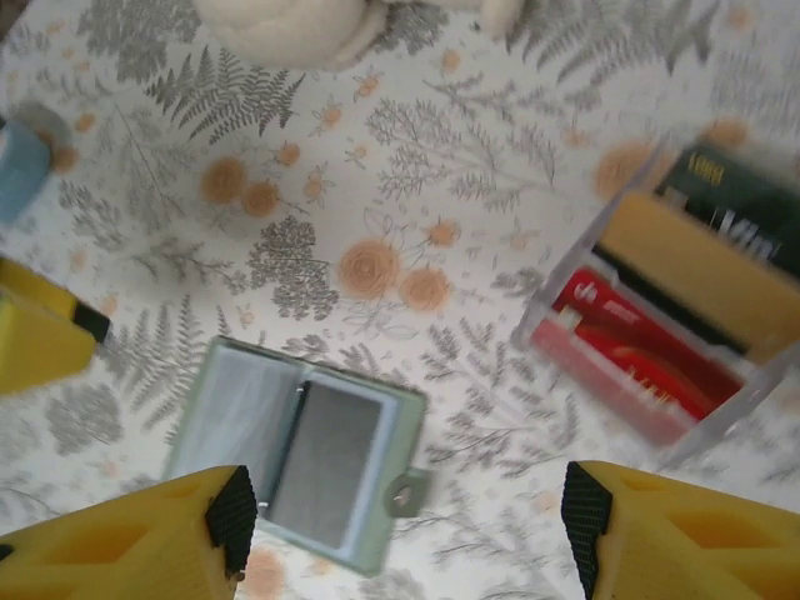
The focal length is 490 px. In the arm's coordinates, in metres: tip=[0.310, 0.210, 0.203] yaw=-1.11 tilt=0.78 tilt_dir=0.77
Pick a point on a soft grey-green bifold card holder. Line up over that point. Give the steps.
Soft grey-green bifold card holder: at (323, 436)
Where the gripper would land: (507, 461)
Offset right in the image ≈ -0.106 m
Offset up in the image ≈ 0.015 m
Image right, in the arm's axes = (cos(yaw), sin(yaw)) = (cos(-1.11), sin(-1.11)) = (0.445, -0.896)
Image up, in the arm's axes = (-sin(yaw), cos(yaw)) = (0.896, 0.445)
Move = offset right * image right + offset up * image up = -0.106 * (0.445, -0.896) + 0.015 * (0.896, 0.445) = (-0.034, 0.102) m
Target = tip + move = (0.310, 0.210) + (-0.034, 0.102) = (0.276, 0.312) m
Length of the move = sqrt((-0.034)^2 + 0.102^2) = 0.108 m
Lined up before moving (within 0.02 m)? 0.108 >= 0.02, so no
